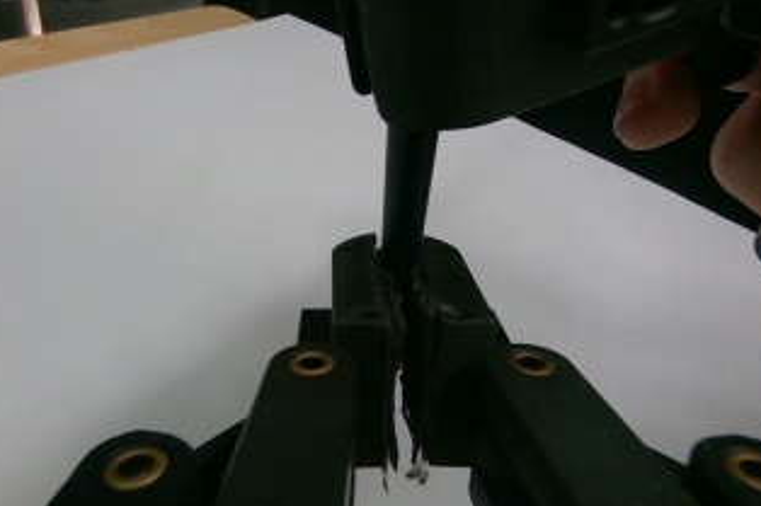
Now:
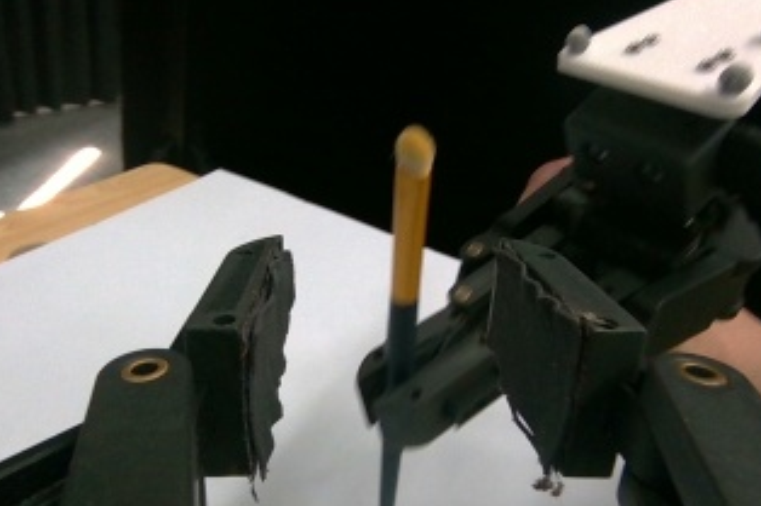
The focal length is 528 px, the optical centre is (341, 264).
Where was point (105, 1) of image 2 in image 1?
out of view
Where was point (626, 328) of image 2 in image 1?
on the gripper
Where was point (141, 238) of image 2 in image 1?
[181, 69]
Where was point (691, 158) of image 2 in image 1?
moved
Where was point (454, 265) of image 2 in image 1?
[551, 141]
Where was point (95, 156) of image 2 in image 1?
hidden
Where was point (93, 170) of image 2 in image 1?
hidden
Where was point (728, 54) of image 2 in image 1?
out of view
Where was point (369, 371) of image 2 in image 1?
moved
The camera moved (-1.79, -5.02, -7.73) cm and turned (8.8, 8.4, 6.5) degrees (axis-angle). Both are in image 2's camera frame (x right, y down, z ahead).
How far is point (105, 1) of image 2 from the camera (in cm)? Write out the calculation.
Match in image 1: out of view, so can't triangulate
Depth ≈ 228.5 cm
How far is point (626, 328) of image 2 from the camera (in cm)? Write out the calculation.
Match in image 1: it moves with the camera, so can't triangulate
Depth ≈ 7.2 cm
